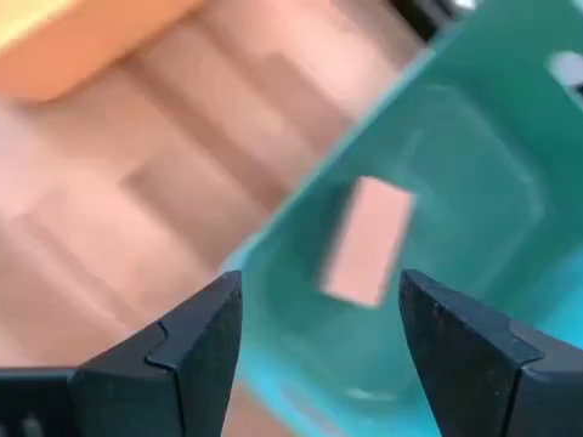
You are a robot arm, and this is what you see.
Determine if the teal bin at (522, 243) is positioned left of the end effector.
No.
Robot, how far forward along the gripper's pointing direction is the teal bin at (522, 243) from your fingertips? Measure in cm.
12.4 cm.
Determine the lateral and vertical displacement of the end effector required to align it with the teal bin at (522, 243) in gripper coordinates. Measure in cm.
Right: 13.4 cm, down: 4.2 cm.
